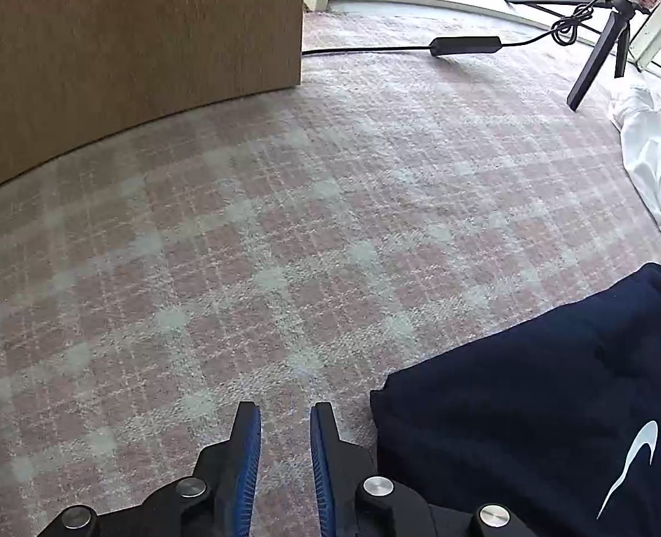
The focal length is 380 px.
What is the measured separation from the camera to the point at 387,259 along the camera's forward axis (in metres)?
0.189

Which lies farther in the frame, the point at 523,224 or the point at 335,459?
the point at 523,224

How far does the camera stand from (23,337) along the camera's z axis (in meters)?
0.142

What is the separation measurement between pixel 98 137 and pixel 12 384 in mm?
162

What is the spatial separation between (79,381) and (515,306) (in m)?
0.223

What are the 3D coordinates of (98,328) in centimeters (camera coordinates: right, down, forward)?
(-10.7, 2.6, 15.1)

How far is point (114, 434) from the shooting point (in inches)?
5.16

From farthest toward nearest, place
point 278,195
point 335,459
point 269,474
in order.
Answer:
point 278,195 → point 269,474 → point 335,459

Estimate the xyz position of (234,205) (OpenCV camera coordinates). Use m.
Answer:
(-0.049, -0.033, 0.190)

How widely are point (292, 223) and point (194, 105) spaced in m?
0.114

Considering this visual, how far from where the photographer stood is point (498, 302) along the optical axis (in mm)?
188

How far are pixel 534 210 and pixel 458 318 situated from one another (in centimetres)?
10.7

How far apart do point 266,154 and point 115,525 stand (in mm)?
194

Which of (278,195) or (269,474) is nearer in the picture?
(269,474)

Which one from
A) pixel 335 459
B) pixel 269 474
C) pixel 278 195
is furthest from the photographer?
pixel 278 195

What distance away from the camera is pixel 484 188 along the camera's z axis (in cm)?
22.5

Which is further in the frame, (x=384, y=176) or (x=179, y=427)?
(x=384, y=176)

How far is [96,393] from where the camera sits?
0.452 ft

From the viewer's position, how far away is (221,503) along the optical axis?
7.0cm

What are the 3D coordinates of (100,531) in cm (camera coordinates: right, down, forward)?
(-4.8, 5.5, 5.5)

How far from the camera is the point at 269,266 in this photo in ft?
0.581

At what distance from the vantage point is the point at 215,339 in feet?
0.516

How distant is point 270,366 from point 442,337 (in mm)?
82
